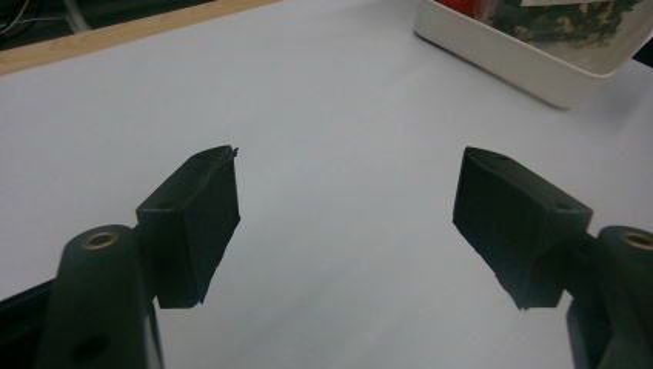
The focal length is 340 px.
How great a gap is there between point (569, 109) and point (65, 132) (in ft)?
1.629

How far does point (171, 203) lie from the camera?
73 millimetres

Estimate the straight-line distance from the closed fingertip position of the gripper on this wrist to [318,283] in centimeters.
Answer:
12.7

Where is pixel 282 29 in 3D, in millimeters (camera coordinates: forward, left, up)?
(402, 53, 187)

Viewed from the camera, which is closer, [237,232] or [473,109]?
[237,232]

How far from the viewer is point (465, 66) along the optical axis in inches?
15.81

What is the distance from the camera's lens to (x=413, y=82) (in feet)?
1.207

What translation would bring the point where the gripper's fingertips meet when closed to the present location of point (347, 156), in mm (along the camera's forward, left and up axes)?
(180, -13, 20)

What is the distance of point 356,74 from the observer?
0.364 meters

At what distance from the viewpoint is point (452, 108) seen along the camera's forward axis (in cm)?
34.8

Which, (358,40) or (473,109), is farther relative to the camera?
(358,40)

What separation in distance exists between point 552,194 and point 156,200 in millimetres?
91

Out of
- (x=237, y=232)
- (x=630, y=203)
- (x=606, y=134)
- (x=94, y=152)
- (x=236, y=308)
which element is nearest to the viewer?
(x=236, y=308)

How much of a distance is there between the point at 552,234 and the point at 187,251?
8.1 centimetres

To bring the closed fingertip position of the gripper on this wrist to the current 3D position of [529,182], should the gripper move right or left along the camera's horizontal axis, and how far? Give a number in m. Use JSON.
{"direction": "right", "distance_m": 0.046}

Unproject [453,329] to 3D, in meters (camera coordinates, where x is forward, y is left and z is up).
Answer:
(0.208, -0.079, -0.091)

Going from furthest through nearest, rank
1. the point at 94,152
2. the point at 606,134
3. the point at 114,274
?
the point at 606,134, the point at 94,152, the point at 114,274

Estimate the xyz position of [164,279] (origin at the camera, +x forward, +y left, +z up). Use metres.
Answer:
(0.076, 0.037, -0.022)

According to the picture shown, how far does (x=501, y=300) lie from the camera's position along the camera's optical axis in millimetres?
224

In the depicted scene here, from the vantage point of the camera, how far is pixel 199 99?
1.015ft

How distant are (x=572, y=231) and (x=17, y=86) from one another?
403mm

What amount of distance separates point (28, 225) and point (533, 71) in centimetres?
46.7

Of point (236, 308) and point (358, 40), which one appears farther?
point (358, 40)

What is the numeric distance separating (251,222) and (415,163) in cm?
14.9

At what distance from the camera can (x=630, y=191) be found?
305mm

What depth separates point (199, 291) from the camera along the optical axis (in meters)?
0.079

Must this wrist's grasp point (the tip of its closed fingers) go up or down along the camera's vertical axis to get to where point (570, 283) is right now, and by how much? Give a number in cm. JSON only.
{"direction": "down", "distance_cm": 2.7}
